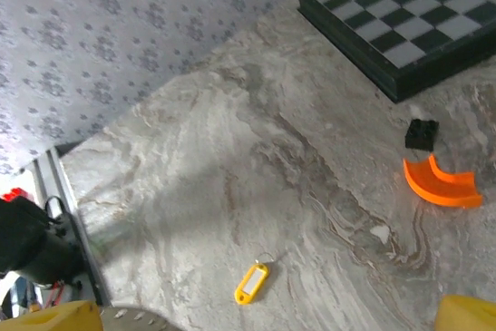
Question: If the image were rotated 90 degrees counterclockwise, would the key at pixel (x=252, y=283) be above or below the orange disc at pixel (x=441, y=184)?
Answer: Below

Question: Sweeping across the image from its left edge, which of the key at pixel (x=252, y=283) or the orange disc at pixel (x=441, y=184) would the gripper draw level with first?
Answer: The key

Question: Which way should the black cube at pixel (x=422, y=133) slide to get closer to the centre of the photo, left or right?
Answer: Left

